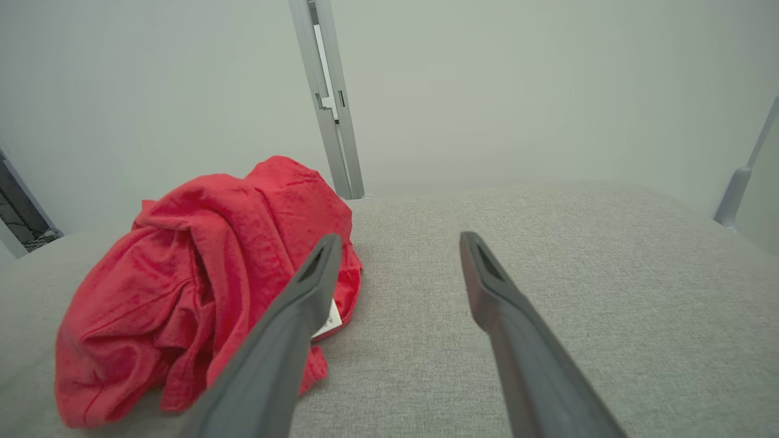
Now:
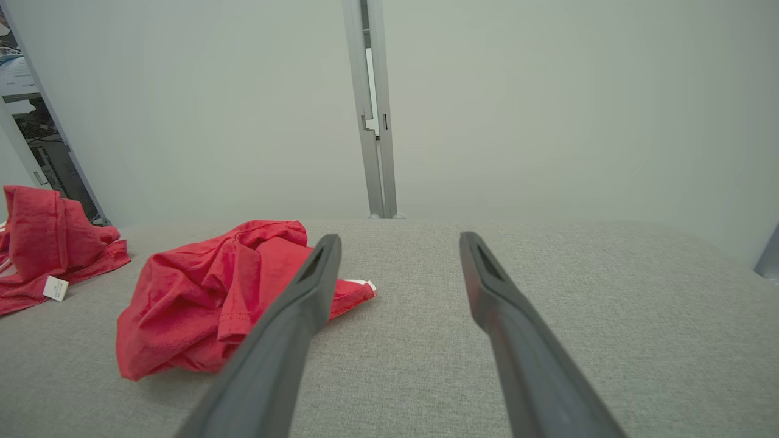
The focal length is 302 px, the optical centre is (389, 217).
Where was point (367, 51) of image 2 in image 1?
[316, 27]
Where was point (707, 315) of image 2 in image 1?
[668, 265]
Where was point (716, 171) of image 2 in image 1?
[673, 127]
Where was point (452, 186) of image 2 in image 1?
[418, 162]
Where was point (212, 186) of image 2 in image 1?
[165, 184]
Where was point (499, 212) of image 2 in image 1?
[467, 184]
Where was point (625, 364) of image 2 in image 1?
[588, 322]
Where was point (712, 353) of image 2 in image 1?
[674, 302]
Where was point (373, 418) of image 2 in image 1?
[329, 408]
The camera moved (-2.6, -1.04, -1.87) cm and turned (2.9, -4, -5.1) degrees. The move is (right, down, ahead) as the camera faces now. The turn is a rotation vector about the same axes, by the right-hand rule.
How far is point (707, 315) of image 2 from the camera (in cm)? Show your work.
Same point in image 1: (668, 265)
Lens distortion: too large to triangulate
Depth by eye ≈ 26.4 cm
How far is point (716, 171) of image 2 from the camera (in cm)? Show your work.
Same point in image 1: (673, 127)
Lens distortion: too large to triangulate
Depth by eye ≈ 62.4 cm
